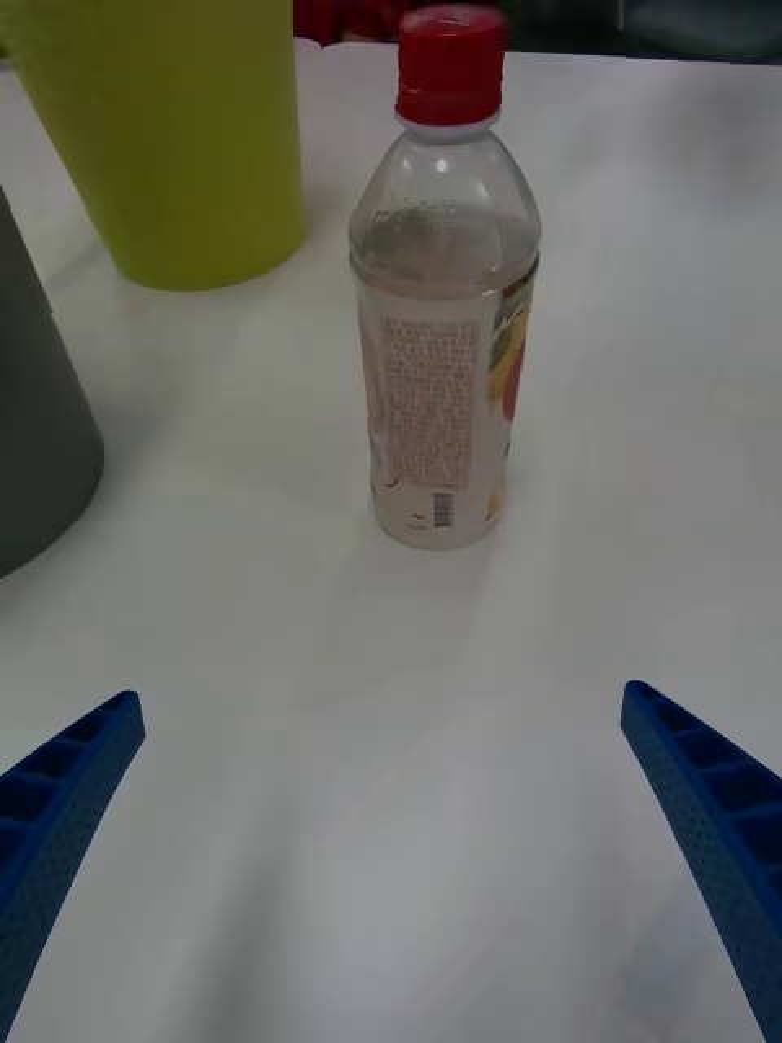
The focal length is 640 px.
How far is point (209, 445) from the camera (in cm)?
35.7
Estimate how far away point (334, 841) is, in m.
0.230
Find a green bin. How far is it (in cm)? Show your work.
Location: (170, 131)
Opposite edges: (54, 145), (298, 145)
Size in the image = 298 − 54 = 244 px
True size ≈ 15.8 cm
Distance = focal length × true size / size in the image = 640 × 15.8 / 244 = 41.4 cm
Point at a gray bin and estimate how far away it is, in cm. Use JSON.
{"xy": [35, 426], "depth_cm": 27.6}
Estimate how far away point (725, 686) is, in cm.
26.3
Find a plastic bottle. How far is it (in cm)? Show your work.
Location: (442, 308)
Opposite edges: (354, 277), (535, 277)
Size in the image = 535 − 354 = 181 px
True size ≈ 6.3 cm
Distance = focal length × true size / size in the image = 640 × 6.3 / 181 = 22.3 cm
